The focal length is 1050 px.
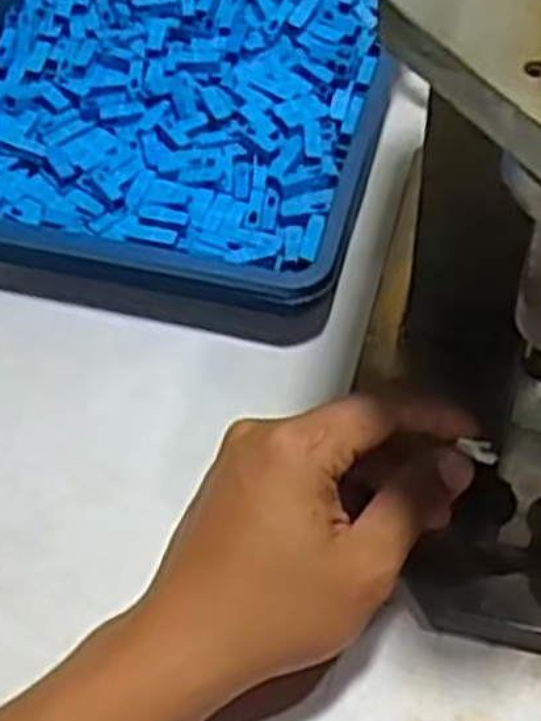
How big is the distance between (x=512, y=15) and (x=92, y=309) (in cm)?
29.5

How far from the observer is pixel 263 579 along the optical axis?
345 mm

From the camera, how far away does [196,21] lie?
24.09 inches

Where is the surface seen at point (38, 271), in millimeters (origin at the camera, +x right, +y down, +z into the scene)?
(-117, -44, 536)

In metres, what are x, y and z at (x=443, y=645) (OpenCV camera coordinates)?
(0.068, 0.112, 0.405)

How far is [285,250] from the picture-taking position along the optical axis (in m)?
0.514

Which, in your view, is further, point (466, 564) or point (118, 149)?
point (118, 149)

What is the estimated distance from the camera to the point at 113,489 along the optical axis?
0.454m

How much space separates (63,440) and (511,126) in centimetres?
27.2

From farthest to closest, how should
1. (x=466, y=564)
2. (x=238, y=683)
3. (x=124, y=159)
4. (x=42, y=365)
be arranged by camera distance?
(x=124, y=159)
(x=42, y=365)
(x=466, y=564)
(x=238, y=683)

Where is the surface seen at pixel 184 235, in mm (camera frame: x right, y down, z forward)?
(-41, -59, 515)

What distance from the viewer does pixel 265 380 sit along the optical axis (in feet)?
1.595

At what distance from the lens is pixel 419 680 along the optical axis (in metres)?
0.395

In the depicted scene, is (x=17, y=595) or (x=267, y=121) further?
(x=267, y=121)

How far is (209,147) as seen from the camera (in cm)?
55.7

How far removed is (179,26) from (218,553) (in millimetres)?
365

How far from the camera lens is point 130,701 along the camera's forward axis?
1.073 feet

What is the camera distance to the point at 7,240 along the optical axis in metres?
0.531

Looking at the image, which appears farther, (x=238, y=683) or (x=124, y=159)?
(x=124, y=159)

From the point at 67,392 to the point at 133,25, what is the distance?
9.44 inches

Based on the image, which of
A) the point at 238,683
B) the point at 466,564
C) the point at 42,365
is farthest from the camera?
the point at 42,365

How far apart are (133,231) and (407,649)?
24.3 cm

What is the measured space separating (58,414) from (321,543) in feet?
0.576
